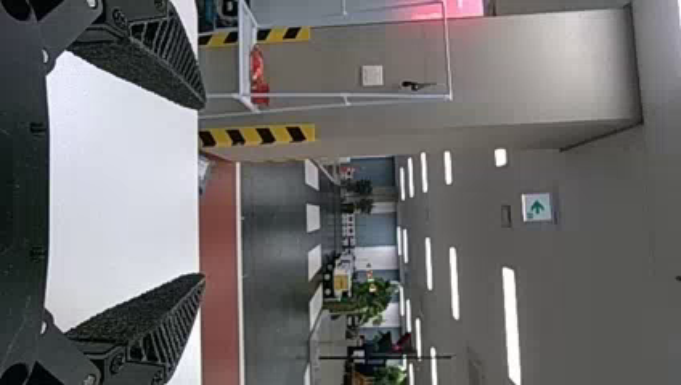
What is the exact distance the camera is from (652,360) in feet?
6.535

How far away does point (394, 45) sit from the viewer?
2.112m

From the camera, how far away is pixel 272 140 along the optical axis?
7.064 feet

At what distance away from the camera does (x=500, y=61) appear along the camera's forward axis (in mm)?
2051

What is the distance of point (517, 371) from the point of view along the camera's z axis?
3.761 m

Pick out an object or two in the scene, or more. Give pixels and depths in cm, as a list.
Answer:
- green exit sign (537, 209): 289.1 cm

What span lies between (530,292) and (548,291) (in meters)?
0.361

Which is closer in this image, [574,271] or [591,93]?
[591,93]

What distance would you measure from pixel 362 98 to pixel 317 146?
0.461 metres

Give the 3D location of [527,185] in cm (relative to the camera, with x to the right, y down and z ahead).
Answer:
(183.9, -5.8, 340.7)

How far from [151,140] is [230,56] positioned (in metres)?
1.924

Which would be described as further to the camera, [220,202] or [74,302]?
[220,202]

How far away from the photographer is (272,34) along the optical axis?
2.168 metres

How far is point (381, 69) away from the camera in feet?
6.892

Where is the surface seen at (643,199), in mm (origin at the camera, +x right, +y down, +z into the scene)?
(1758, 50, 2000)

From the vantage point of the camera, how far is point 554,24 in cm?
205.2

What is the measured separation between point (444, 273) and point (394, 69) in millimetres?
6012

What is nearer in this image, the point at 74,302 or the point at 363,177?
the point at 74,302
